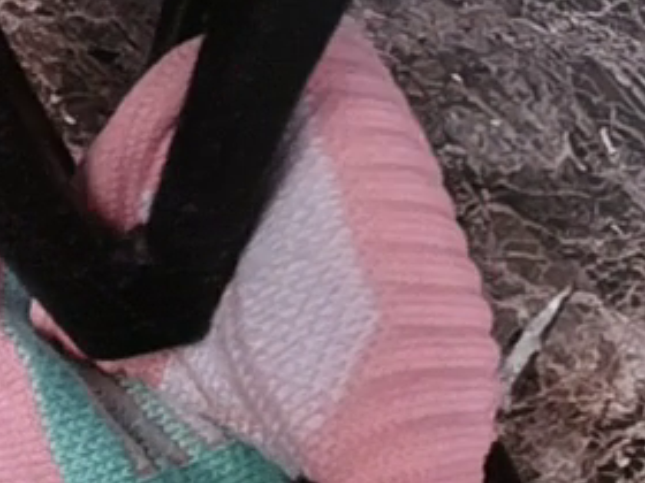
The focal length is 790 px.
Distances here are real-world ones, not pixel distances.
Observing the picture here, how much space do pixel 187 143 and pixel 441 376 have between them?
1.34 inches

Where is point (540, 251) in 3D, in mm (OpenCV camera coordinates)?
(40, 2, 143)

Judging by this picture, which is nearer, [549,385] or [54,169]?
[54,169]

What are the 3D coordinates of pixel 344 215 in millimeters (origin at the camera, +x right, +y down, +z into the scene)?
(2, -3, 82)

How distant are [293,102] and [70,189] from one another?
24mm

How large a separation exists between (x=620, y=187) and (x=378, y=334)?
0.311 ft

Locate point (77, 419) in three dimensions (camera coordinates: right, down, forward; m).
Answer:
(-0.031, 0.023, 0.096)

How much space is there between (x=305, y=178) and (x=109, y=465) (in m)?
0.045

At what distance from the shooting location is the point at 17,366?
0.097 m

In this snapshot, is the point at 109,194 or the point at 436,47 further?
the point at 436,47

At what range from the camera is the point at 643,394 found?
0.454 feet

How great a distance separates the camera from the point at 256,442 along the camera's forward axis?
0.294ft

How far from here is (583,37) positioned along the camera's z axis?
0.164 metres

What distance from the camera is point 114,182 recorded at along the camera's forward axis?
3.28 inches

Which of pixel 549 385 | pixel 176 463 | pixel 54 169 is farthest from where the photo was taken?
pixel 549 385

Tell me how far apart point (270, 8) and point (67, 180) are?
26mm

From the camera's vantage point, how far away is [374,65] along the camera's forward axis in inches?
3.63

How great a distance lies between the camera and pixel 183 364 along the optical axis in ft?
0.309

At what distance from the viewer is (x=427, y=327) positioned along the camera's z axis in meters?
0.079

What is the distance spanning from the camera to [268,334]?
8.2 centimetres

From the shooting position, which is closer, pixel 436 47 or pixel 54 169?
pixel 54 169

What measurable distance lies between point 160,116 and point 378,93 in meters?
0.025

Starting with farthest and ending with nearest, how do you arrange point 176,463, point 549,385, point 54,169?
point 549,385 → point 176,463 → point 54,169
